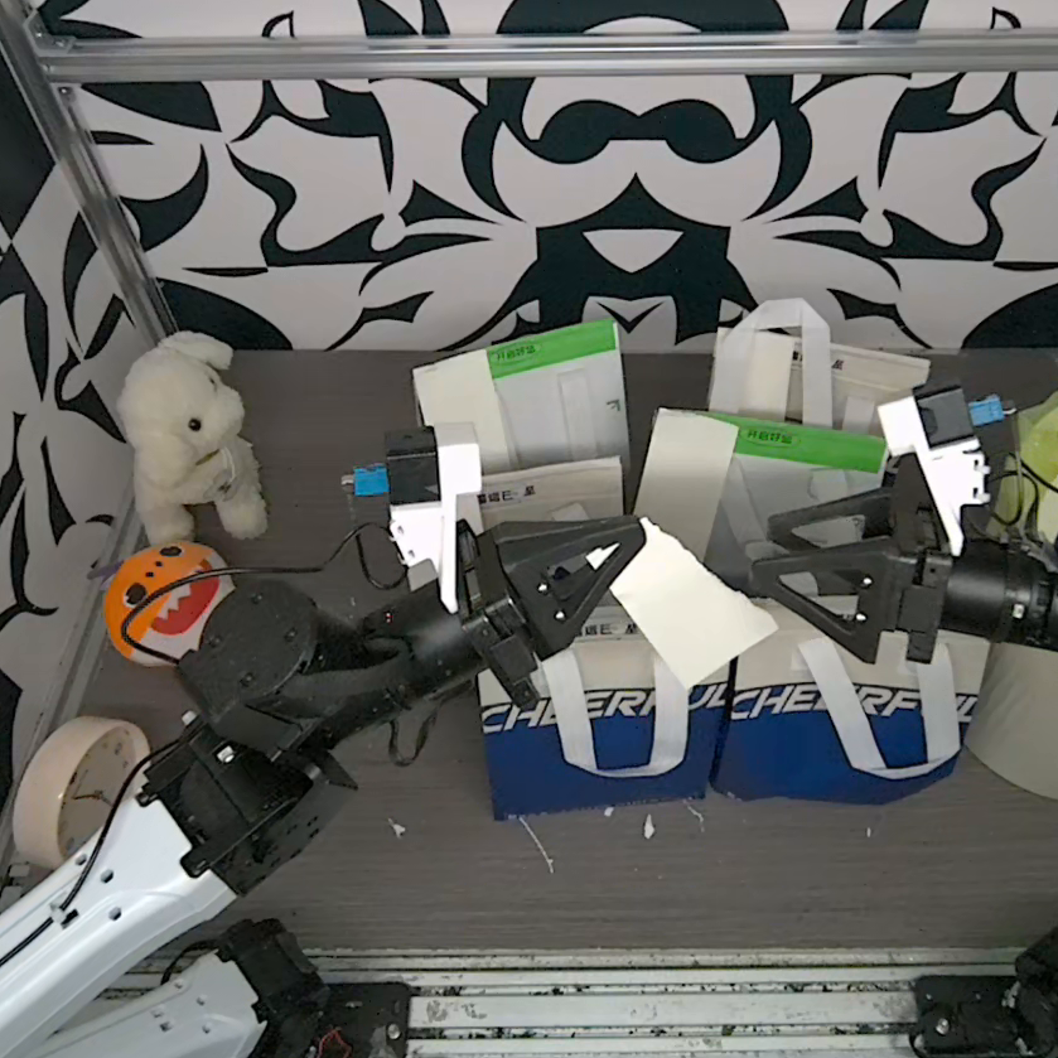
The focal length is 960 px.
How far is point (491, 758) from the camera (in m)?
0.768
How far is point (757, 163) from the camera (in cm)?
108.2
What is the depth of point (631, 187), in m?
1.110
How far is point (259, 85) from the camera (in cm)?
100.2
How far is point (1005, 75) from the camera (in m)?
1.005
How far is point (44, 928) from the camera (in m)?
0.441
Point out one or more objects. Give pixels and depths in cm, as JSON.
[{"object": "white plush rabbit toy", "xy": [186, 416], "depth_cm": 92.8}, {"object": "aluminium frame", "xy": [42, 56], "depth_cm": 94.4}]
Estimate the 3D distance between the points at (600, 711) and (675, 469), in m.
0.212
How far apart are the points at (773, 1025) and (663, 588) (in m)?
0.461
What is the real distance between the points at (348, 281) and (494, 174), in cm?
24.3
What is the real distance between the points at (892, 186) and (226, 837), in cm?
97.1
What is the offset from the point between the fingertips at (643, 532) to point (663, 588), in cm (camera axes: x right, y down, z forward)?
1.2, 3.2, 0.9
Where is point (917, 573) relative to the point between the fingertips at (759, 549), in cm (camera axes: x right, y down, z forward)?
7.4, 0.7, -5.8
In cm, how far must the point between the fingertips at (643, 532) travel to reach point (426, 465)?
12.9
